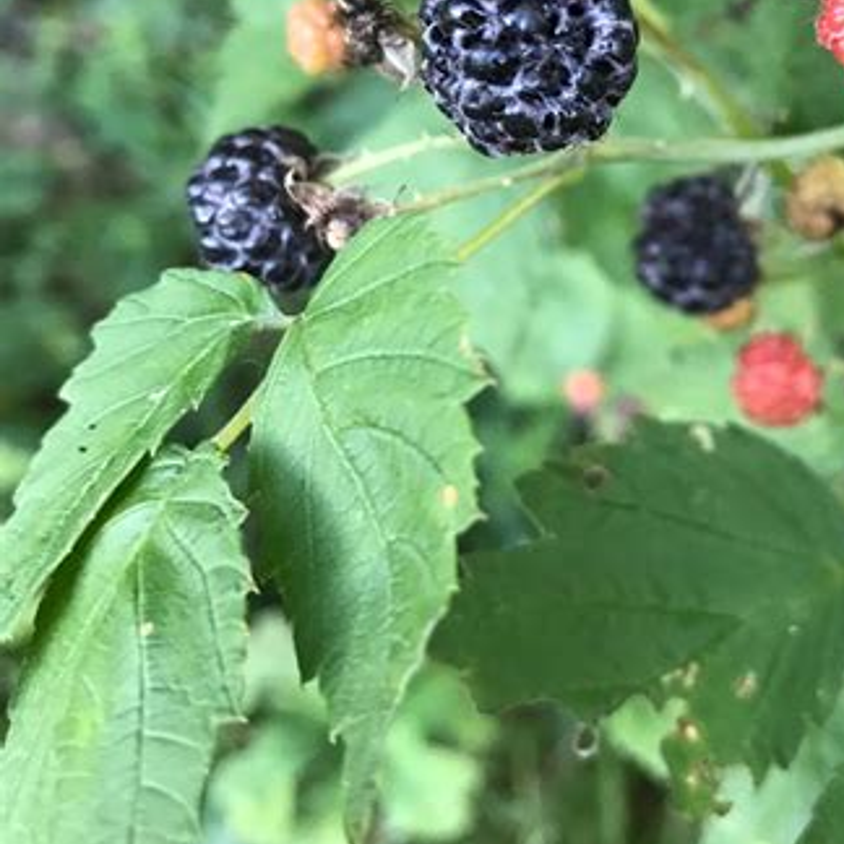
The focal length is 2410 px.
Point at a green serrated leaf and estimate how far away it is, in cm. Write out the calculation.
Location: (368, 478)
Opposite edges: (352, 827), (384, 222)
Size in pixels = √((384 - 352)² + (827 - 222)²) = 606 px
Actual size ≈ 4.1 cm
Depth = focal length × actual size / size in pixels = 2410 × 4.1 / 606 = 16.3 cm
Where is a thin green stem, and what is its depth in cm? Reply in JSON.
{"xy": [639, 154], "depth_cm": 18.3}
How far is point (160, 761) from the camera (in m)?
0.154
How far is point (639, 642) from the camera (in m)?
0.199
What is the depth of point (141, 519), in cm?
16.4
